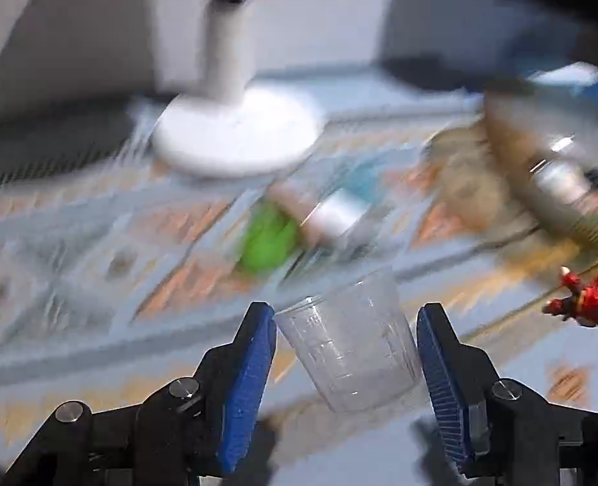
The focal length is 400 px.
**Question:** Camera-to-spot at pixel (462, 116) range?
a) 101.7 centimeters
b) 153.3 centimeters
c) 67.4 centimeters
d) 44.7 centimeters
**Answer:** d)

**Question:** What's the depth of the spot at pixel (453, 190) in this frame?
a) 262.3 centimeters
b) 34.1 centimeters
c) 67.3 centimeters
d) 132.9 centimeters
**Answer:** b)

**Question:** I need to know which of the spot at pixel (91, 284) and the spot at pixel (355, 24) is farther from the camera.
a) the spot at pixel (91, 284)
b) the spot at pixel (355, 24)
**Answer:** b)

